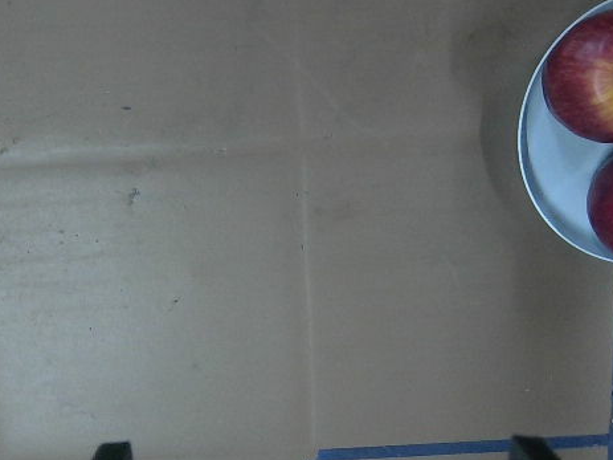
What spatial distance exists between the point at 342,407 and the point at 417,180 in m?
0.180

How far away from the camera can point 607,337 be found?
18.53 inches

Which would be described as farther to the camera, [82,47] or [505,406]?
[505,406]

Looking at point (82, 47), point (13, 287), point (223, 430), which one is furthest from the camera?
point (223, 430)

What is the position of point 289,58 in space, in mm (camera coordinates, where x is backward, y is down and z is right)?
(-421, -118, -12)

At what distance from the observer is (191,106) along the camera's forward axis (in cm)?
42.2

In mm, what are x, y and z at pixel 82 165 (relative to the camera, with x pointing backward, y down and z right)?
(-425, -46, -158)

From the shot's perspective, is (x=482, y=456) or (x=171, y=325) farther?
(x=482, y=456)

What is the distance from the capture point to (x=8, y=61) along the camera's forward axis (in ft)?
1.343

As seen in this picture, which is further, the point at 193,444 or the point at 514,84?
the point at 193,444

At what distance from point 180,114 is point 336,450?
27.9 cm

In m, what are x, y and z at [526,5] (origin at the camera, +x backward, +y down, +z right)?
(-0.423, -0.152, 0.149)

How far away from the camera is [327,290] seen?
45.2 cm

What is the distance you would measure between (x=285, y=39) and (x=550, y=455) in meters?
0.341

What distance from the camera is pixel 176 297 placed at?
446mm

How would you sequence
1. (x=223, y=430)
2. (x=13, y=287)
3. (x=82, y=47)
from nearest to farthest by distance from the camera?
(x=82, y=47) → (x=13, y=287) → (x=223, y=430)

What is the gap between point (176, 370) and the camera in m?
0.457

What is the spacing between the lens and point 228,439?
1.538 feet

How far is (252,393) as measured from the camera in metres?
0.463

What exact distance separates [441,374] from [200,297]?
0.191 m

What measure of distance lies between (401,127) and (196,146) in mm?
145

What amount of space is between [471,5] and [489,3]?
1.2cm

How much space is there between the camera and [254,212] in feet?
1.438
